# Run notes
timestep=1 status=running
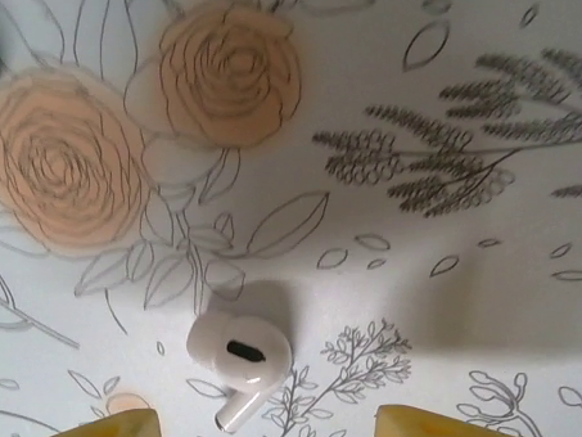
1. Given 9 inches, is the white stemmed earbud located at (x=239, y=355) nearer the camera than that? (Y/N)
Y
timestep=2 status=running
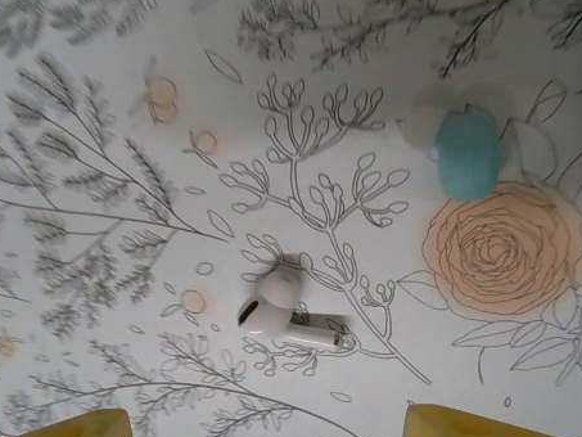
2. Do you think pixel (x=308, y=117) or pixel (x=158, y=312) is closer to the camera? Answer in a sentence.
Pixel (x=308, y=117) is nearer.
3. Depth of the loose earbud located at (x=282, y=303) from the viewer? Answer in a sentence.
That's 5.9 inches.
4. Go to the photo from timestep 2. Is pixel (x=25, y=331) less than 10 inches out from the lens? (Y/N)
Y
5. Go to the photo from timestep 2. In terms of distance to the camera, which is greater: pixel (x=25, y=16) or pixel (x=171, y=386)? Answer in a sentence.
Pixel (x=171, y=386) is further.
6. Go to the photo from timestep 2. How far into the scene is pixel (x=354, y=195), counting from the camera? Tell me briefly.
Approximately 5.7 inches.
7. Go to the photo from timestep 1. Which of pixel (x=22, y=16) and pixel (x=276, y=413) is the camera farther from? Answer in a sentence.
Pixel (x=276, y=413) is deeper.
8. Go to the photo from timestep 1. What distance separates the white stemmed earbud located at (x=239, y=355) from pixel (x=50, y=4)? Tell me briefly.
3.0 inches or so.
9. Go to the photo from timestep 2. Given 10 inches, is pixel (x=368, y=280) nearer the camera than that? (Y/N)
Y
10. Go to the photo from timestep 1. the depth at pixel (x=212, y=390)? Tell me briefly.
About 4.7 inches from the camera.
